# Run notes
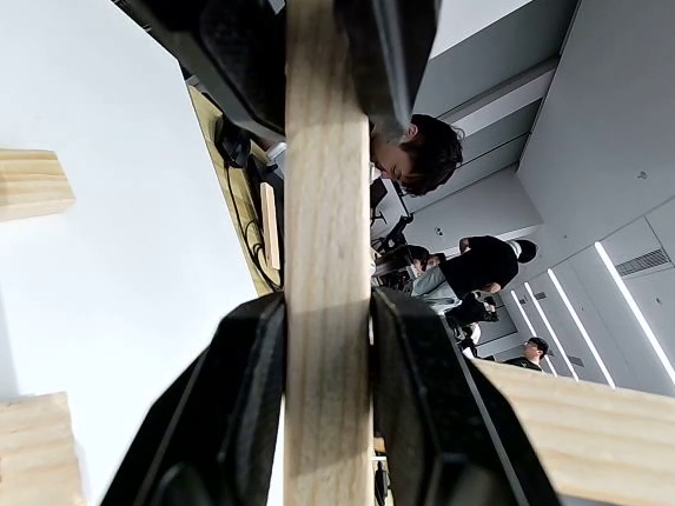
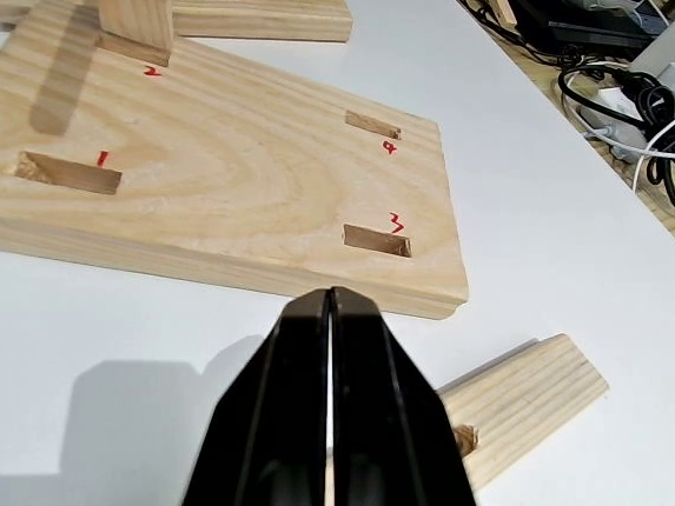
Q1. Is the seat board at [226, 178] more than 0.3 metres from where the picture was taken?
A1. Nope

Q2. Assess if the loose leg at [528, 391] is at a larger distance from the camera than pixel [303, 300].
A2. Yep

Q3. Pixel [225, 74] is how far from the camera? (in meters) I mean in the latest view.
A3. Roughly 0.204 metres from the viewpoint.

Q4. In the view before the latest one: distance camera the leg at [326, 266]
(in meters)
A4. 0.090 metres from the camera.

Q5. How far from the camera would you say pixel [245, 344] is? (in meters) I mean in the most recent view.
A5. It's roughly 0.154 metres from the lens.

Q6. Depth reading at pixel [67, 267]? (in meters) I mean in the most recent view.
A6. It's about 0.146 metres away.

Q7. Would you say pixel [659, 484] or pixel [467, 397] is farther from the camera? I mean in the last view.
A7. Pixel [659, 484] is further away.

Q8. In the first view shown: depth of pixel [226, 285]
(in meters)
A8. It's 0.380 metres away.

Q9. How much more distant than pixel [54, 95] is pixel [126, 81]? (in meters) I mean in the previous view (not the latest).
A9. About 0.106 metres further away.

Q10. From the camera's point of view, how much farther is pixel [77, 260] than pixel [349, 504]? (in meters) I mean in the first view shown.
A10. Depth difference is 0.147 metres.

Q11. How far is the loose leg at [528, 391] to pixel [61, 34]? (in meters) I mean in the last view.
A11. I'd say 0.288 metres.

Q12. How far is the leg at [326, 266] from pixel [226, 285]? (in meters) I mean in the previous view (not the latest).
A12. Looks like 0.314 metres.

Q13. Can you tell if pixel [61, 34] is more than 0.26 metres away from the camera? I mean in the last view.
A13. Nope

